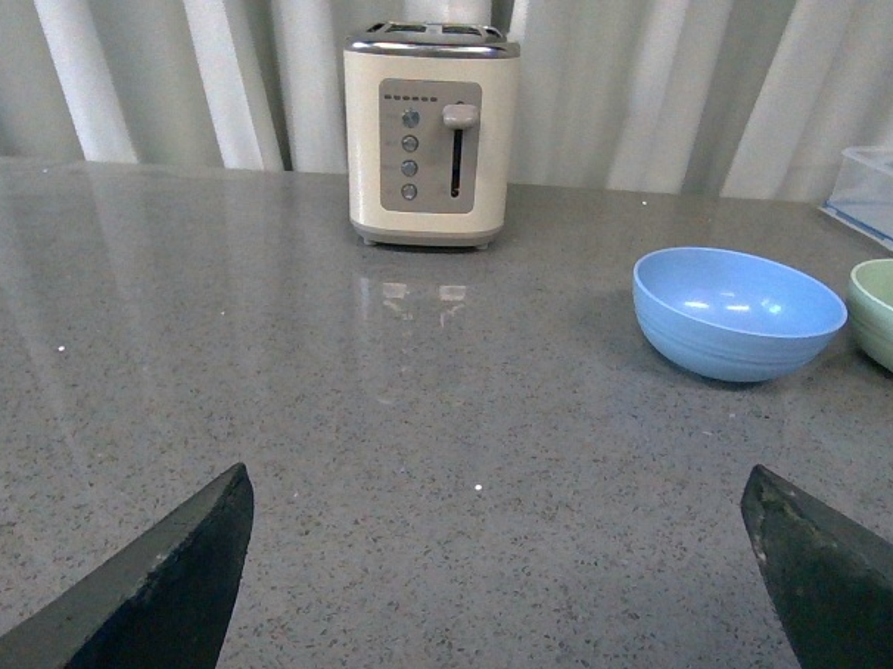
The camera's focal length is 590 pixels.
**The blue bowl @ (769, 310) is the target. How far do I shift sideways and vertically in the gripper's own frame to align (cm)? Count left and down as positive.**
-24.1, 11.6

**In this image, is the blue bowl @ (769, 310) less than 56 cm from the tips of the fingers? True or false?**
true

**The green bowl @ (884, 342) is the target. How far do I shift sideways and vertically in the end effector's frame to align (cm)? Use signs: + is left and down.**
-29.7, 11.7

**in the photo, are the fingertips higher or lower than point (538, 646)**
higher

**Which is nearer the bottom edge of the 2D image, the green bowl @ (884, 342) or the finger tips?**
the finger tips

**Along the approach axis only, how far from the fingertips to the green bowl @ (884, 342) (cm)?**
27.3

